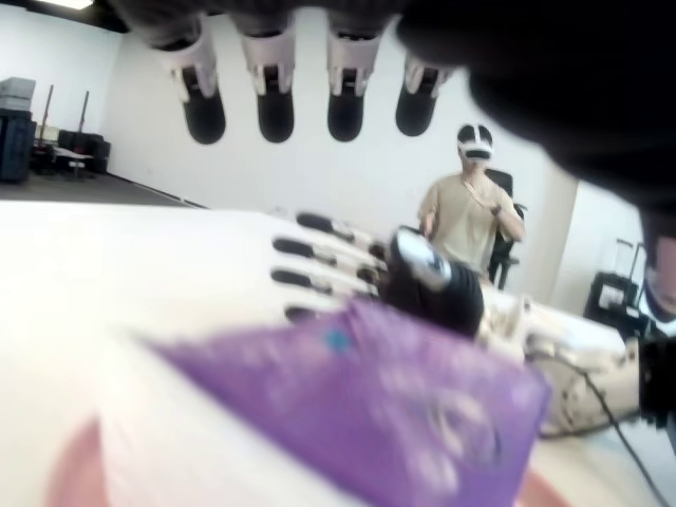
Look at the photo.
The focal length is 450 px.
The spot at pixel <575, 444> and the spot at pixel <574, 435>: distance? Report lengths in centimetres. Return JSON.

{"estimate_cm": 1.0}

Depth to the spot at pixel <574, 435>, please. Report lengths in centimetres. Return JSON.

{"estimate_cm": 27.8}

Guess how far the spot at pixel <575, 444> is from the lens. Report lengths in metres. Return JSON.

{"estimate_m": 0.269}

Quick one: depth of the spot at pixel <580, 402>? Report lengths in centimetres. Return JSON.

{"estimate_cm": 25.9}

